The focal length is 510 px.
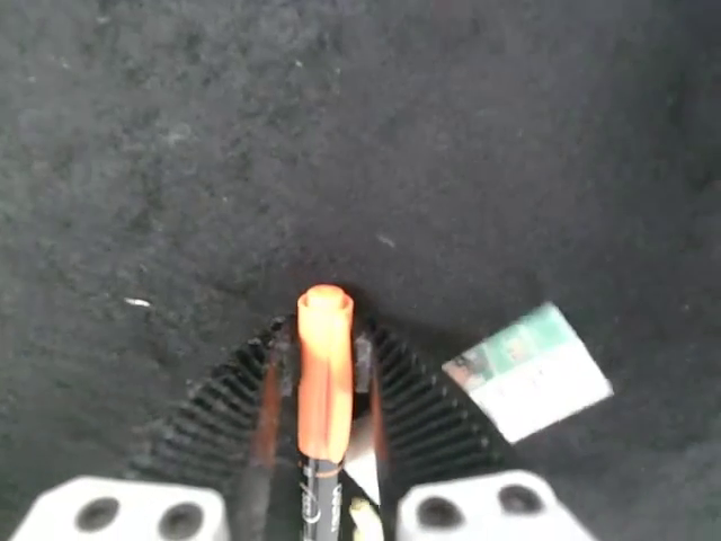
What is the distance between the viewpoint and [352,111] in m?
0.12

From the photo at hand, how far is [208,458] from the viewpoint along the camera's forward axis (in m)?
0.09

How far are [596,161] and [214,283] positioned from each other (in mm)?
103

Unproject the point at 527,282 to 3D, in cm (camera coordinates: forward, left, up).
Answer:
(13.8, -4.3, -0.3)

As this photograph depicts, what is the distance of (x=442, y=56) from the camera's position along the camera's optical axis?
116 mm

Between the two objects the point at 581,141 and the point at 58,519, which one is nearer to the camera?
the point at 58,519

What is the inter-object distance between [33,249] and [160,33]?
6.5 cm

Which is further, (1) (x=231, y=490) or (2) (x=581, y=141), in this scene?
(2) (x=581, y=141)

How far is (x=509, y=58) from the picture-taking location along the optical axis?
0.12m

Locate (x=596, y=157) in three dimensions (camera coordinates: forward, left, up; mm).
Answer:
(125, -56, 28)

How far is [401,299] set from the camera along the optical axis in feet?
0.46

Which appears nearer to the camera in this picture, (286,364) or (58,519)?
(58,519)

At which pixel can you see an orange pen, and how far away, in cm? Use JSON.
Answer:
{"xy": [325, 372], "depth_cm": 12.8}

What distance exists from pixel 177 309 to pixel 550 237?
10.2 centimetres

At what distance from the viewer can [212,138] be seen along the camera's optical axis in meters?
0.12

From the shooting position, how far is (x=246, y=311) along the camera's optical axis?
0.460 feet

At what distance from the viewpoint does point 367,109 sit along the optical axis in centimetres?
12.0
